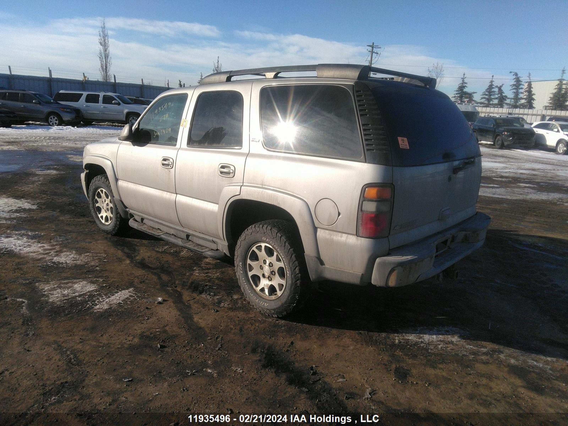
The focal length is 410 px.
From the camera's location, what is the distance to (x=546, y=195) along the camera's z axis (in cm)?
968

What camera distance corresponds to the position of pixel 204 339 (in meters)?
3.14

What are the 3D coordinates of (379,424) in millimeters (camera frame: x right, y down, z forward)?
(539, 1199, 2344)

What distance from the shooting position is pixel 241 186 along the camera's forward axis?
3498 mm

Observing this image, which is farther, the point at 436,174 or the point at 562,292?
the point at 562,292

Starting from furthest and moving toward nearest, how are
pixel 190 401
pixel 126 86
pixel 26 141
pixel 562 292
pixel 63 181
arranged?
pixel 126 86, pixel 26 141, pixel 63 181, pixel 562 292, pixel 190 401

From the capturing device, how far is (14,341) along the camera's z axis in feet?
9.86

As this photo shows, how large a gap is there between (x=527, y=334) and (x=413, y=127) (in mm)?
1944

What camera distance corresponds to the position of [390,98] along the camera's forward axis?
3.11 m

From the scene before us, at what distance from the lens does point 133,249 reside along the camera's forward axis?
5.02 meters

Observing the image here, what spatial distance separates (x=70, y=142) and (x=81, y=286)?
13608mm

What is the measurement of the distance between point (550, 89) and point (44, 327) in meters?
93.2

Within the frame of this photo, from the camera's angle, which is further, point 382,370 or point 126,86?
point 126,86

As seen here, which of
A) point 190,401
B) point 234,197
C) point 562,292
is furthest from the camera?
point 562,292

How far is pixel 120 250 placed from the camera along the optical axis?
4.97 metres

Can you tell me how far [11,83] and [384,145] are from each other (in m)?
38.4

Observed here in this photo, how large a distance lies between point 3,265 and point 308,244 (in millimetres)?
3369

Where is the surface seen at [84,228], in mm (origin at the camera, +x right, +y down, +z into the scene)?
(-2769, 220, 5738)

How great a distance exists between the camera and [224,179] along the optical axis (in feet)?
12.0

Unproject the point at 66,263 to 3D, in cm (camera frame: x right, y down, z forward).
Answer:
(-235, 55, 447)

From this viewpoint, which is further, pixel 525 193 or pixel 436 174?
pixel 525 193

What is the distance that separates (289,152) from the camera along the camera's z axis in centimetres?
328

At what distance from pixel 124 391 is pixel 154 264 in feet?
7.17
